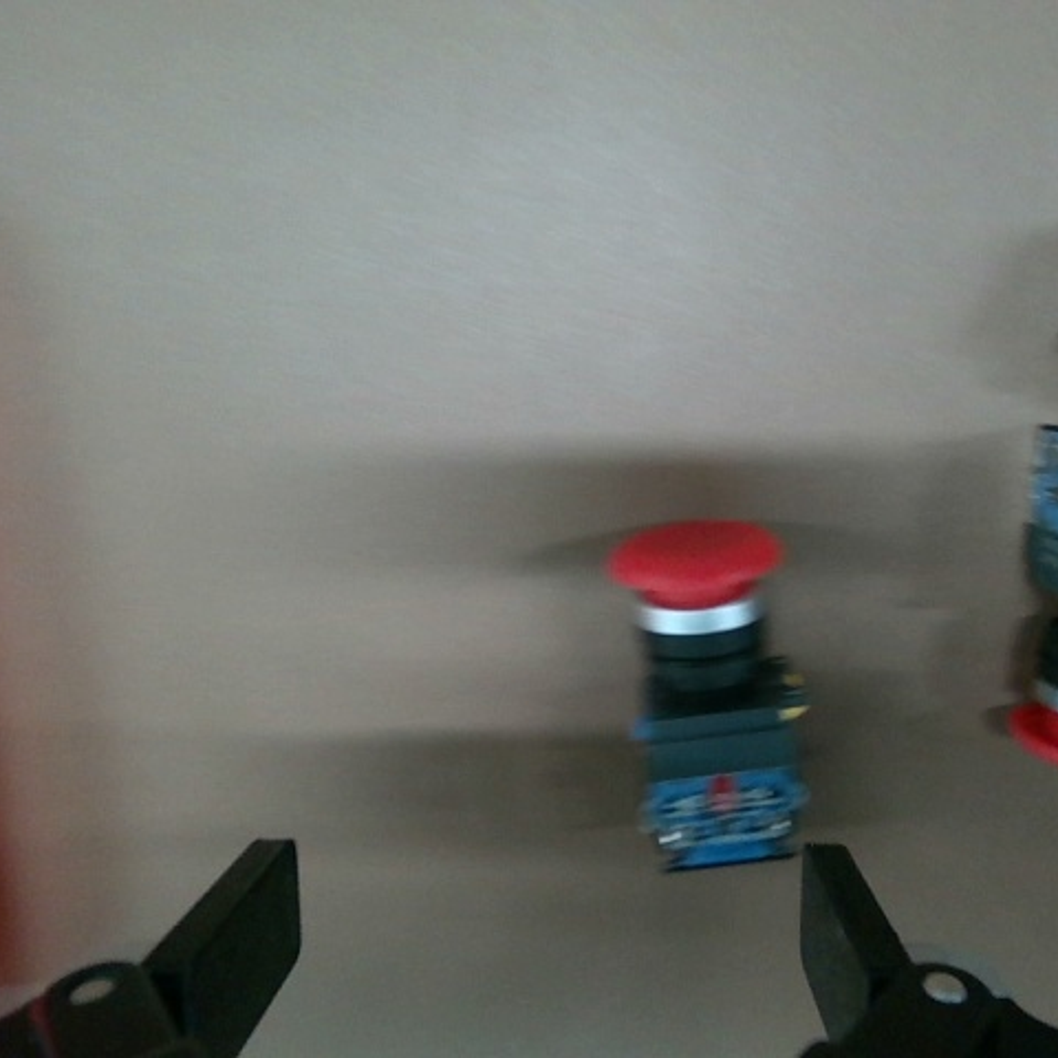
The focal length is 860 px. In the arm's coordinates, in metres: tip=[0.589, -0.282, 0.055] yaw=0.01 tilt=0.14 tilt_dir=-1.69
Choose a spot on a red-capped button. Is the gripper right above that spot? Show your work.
Red-capped button: at (684, 563)
Spot straight below the gripper: (570, 725)
Offset right in the image ≈ 0.027 m
Offset up in the image ≈ 0.050 m
Image right, in the arm's axes = (cos(yaw), sin(yaw)) = (cos(0.01), sin(0.01)) = (1.000, 0.010)
Image up, in the arm's axes = (-sin(yaw), cos(yaw)) = (-0.010, 1.000)
Move = offset right × image right + offset up × image up = 0.027 × (1.000, 0.010) + 0.050 × (-0.010, 1.000) = (0.026, 0.050) m
New position = tip + move = (0.589, -0.282) + (0.026, 0.050) = (0.615, -0.232) m
Length of the move = √(0.026² + 0.050²) = 0.056 m
Lined up (within 0.02 m)? 0.056 ≥ 0.02, so no
